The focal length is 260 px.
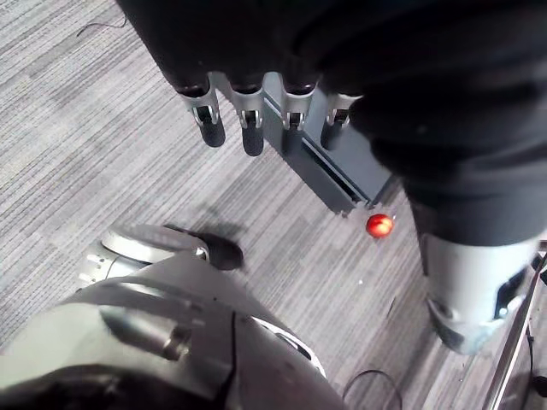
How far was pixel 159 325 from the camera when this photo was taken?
0.516 feet

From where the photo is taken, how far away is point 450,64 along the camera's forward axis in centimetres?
5.1

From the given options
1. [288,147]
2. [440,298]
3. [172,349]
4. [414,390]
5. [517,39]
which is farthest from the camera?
[414,390]

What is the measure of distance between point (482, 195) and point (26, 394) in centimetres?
18.4

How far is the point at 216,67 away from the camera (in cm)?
8.9

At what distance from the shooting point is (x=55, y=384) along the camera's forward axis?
0.382ft

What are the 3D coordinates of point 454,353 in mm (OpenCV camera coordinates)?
(514, 417, 772)

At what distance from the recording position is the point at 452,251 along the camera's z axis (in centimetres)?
8.2

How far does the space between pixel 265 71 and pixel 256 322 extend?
0.172 meters

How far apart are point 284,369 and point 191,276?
12.5 cm

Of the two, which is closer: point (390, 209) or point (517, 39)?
point (517, 39)

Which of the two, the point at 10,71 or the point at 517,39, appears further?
the point at 10,71

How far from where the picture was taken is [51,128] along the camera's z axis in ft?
1.704

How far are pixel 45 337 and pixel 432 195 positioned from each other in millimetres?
198

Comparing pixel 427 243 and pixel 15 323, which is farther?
pixel 15 323

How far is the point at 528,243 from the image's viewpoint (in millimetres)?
72

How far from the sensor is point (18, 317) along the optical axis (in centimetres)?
48.0

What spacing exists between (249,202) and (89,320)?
484 millimetres

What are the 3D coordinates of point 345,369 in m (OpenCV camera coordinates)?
(0.164, 0.400, 0.665)

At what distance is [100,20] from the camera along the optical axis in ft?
1.832

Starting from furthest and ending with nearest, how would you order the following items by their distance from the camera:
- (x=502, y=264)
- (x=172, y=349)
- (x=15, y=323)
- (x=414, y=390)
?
1. (x=414, y=390)
2. (x=15, y=323)
3. (x=172, y=349)
4. (x=502, y=264)

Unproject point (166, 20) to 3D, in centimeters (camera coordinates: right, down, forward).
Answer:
(-3.1, -5.1, 6.9)

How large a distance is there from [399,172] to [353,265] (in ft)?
2.165
